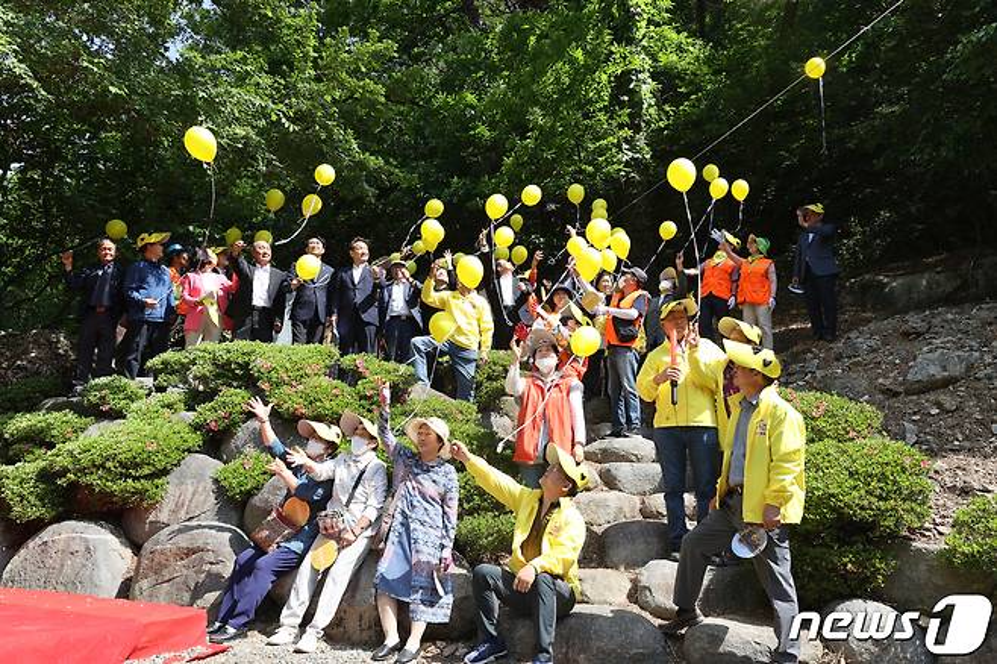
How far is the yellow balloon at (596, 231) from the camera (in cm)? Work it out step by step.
Edge pixels: (598, 217), (598, 249)
Real size ≈ 27.0 cm
Apparent size = 249 − 217 = 32 px
Focal length ≈ 820 px
Distance from the camera = focal length × real size / apparent size = 820 × 27.0 / 32 = 691.9 cm
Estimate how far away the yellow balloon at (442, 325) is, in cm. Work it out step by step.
Edge pixels: (441, 310), (441, 343)
Real size ≈ 33.1 cm
Apparent size = 343 − 310 = 33 px
Distance from the camera = focal length × real size / apparent size = 820 × 33.1 / 33 = 822.5 cm
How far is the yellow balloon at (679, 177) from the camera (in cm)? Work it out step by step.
Edge pixels: (683, 157), (683, 193)
Real size ≈ 32.4 cm
Apparent size = 193 − 157 = 36 px
Distance from the camera = focal length × real size / apparent size = 820 × 32.4 / 36 = 738.0 cm
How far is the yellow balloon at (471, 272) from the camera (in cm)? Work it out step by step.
Edge pixels: (469, 254), (469, 288)
Real size ≈ 30.4 cm
Apparent size = 288 − 254 = 34 px
Distance from the camera = focal length × real size / apparent size = 820 × 30.4 / 34 = 733.2 cm
